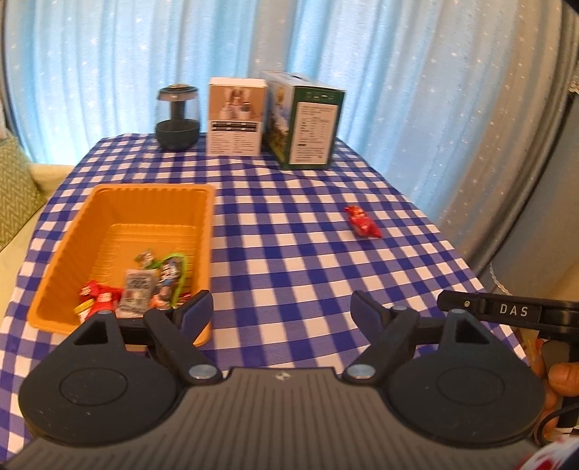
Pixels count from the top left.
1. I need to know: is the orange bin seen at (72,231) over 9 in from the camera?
Yes
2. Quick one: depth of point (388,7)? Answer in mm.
About 619 mm
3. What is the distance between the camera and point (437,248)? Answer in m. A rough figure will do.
About 0.48 m
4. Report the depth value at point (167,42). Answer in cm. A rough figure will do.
About 69 cm
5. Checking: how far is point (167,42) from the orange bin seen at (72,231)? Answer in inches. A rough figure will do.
About 30 in
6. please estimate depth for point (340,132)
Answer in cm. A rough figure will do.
About 90 cm
